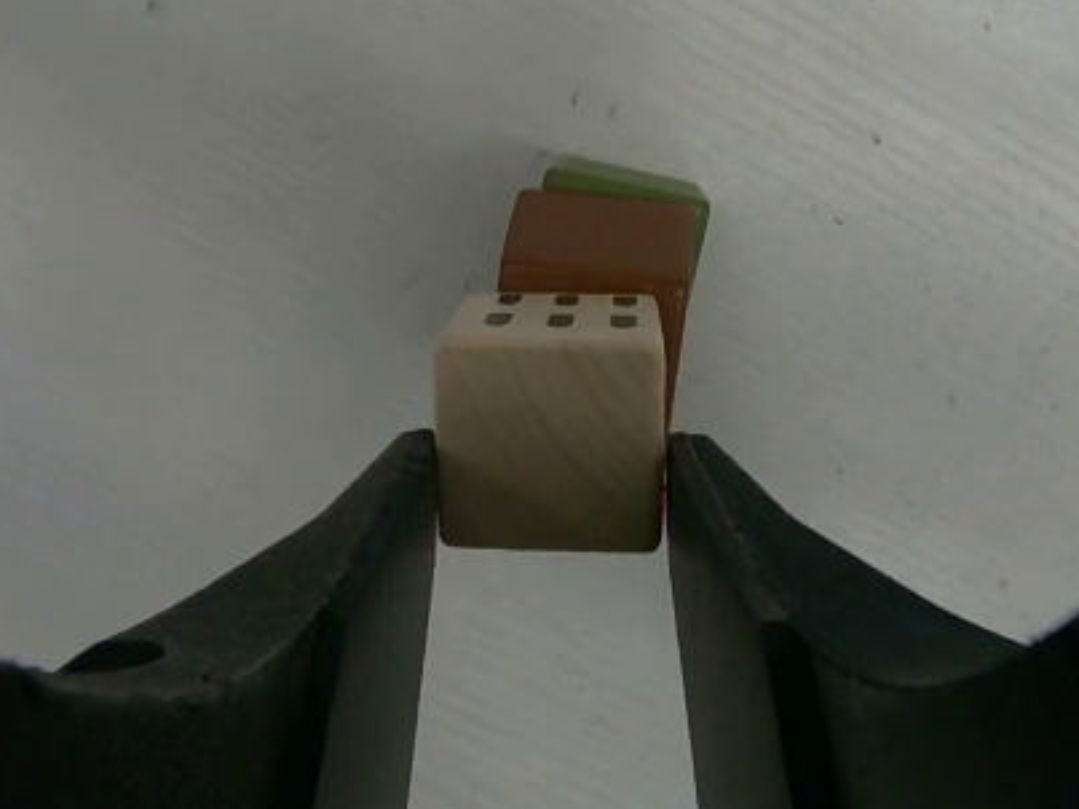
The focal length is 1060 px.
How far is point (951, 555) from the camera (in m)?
0.224
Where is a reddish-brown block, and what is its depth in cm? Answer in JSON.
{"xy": [566, 242], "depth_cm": 16.9}
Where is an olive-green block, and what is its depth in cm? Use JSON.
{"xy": [579, 175], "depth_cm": 20.0}
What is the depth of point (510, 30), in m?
0.208
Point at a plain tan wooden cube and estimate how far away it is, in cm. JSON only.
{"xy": [550, 381], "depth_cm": 13.4}
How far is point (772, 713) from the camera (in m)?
0.075
